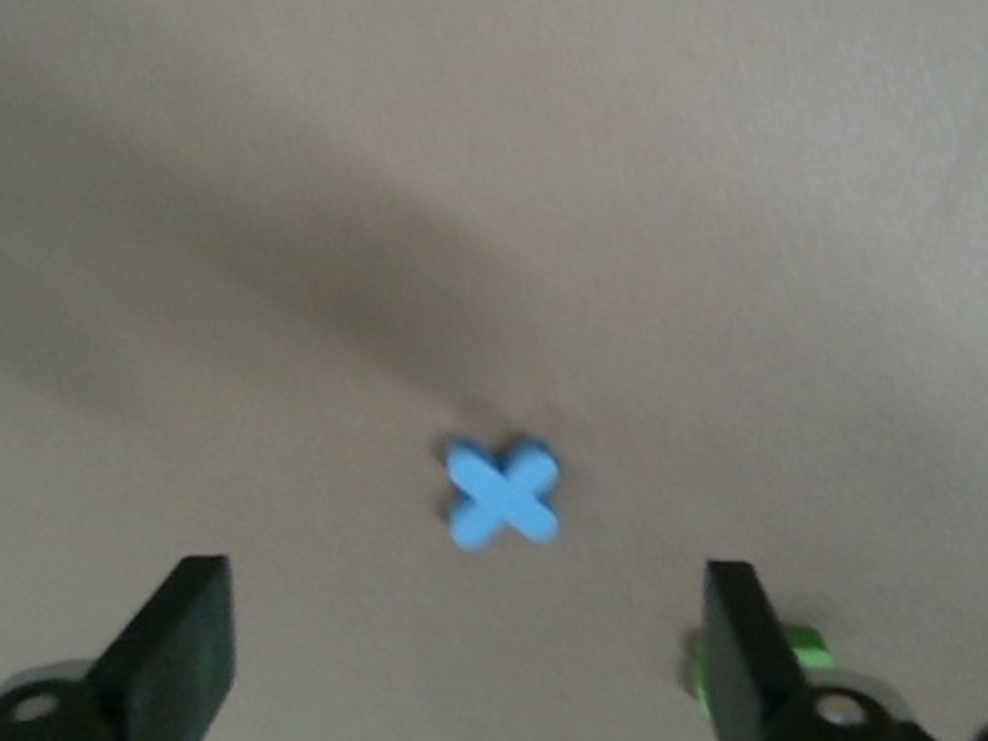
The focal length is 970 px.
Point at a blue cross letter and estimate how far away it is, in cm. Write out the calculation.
Position in the image: (502, 492)
Edges: (457, 494), (552, 494)
Span in pixels = 552 - 457 = 95 px
True span ≈ 2.2 cm
Distance from the camera = focal length · true span / span in pixels = 970 · 2.2 / 95 = 22.5 cm
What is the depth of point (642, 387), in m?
0.220
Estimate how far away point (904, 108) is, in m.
0.205
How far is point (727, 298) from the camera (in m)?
0.215
